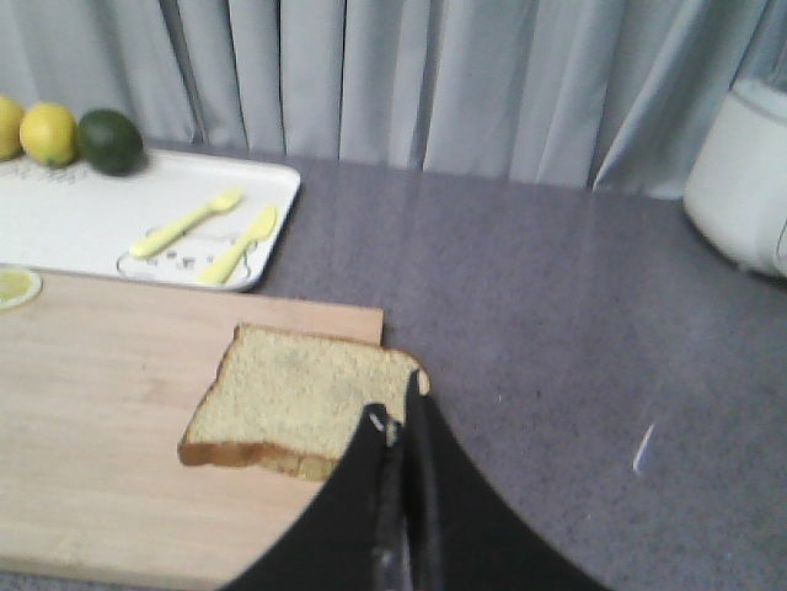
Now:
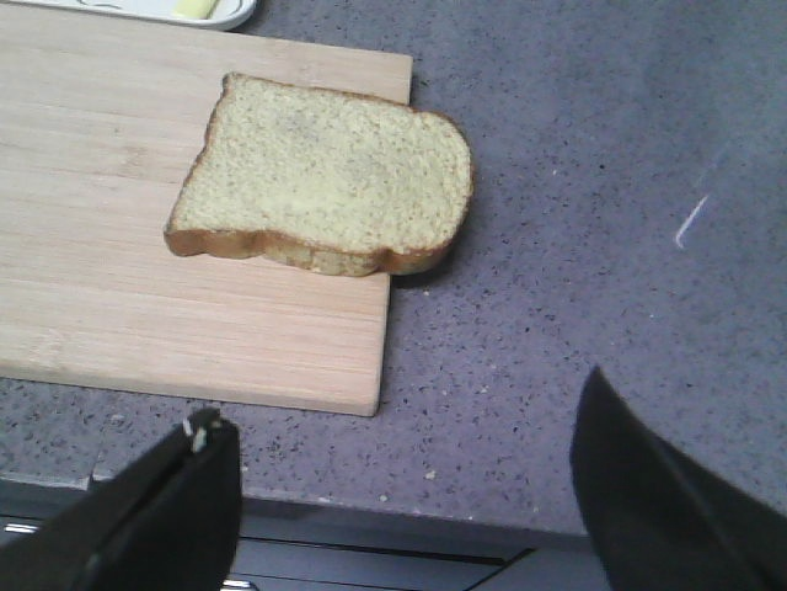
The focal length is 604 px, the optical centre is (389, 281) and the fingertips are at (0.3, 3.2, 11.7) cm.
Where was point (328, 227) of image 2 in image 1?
[314, 439]
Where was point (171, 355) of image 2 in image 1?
[174, 550]
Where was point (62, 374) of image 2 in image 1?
[75, 569]
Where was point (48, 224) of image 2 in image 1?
[79, 441]
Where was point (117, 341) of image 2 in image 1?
[128, 538]
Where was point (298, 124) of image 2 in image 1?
[292, 360]
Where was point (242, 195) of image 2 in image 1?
[245, 414]
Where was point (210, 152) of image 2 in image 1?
[221, 381]
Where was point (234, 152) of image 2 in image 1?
[240, 381]
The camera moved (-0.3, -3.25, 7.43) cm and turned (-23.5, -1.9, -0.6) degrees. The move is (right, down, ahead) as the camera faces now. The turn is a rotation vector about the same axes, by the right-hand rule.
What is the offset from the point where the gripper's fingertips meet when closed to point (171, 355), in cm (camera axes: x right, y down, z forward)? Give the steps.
Match in image 1: (174, 550)
Lens distortion: small
With the camera's turn undone = (174, 550) rotated by (23.5, 1.9, 0.6) degrees = (212, 283)
Disparity in y = 283 - 355 = -72 px
Pixels from centre = 283 - 281 = 2 px
Depth = (focal length × move down - pixels from centre × move ahead) / disparity = (604 × (-3.25) - 2 × 7.43) / (-72) = (-1963 - 14.86) / (-72) = -1977.86 / (-72) = 27.5 cm
Right of the camera = (x - centre x) × depth / focal length = (171 - 389) × 27.5 / 604 = -9.9 cm
Down from the camera = (y - centre y) × depth / focal length = (355 - 281) × 27.5 / 604 = 3.4 cm
Offset = (right, down, depth) - fingertips = (-9.9, 3.4, 27.5) - (0.3, 3.2, 11.7) = (-10.2, 0.2, 15.8) cm
Between the fingers? no
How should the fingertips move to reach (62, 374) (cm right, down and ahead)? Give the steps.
Match in image 1: (75, 569)
Lens distortion: small
With the camera's turn undone = (75, 569) rotated by (23.5, 1.9, 0.6) degrees = (127, 297)
Disparity in y = 297 - 374 = -77 px
Pixels from centre = 297 - 281 = 16 px
Depth = (focal length × move down - pixels from centre × move ahead) / disparity = (604 × (-3.25) - 16 × 7.43) / (-77) = (-1963 - 118.88) / (-77) = -2081.88 / (-77) = 27.0 cm
Right of the camera = (x - centre x) × depth / focal length = (62 - 389) × 27.0 / 604 = -14.6 cm
Down from the camera = (y - centre y) × depth / focal length = (374 - 281) × 27.0 / 604 = 4.2 cm
Offset = (right, down, depth) - fingertips = (-14.6, 4.2, 27.0) - (0.3, 3.2, 11.7) = (-14.9, 1.0, 15.3) cm
Between the fingers? no
